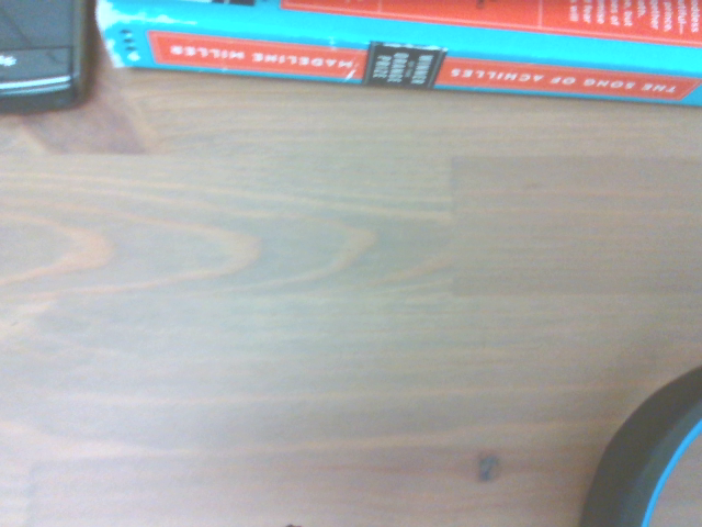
How much distance separates the camera from pixel (360, 413)? 21 cm
What's the camera's distance to pixel (632, 161)? 22 cm
How far is pixel (257, 156) from me, looking through this camera? 22 cm
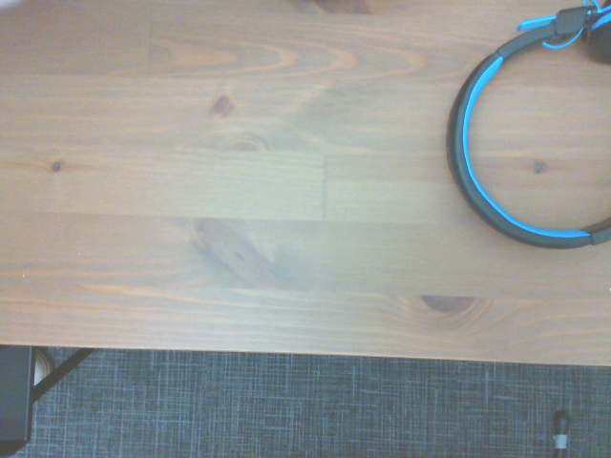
How much distance separates the camera from pixel (124, 401)? 113 cm
What's the camera's distance to pixel (138, 93)? 38 cm
How far is pixel (295, 368) from me, looking through this camera? 110 cm
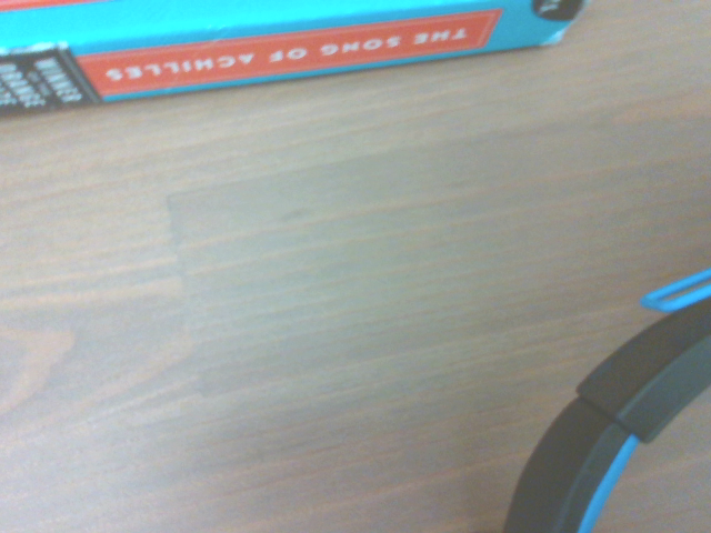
How much distance separates the camera from pixel (573, 116)? 15 cm
What's the camera's distance to pixel (462, 79)? 15 cm
How far is pixel (590, 94) from me, looking through this camera? 15 cm
